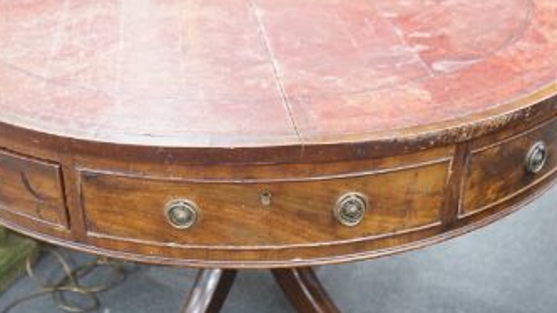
Input: How long is the table drawer seen at (261, 208), measured along its longest visible side? Use a full sentence.
Output: Lengthwise, the table drawer seen at (261, 208) comes in at around 0.49 meters.
Input: Estimate how far the drum table seen at (250, 97) lies from the table drawer seen at (261, 208) in the physical scene. Use a full sentence.
Output: The vector from the table drawer seen at (261, 208) to the drum table seen at (250, 97) has a length of 0.16 meters.
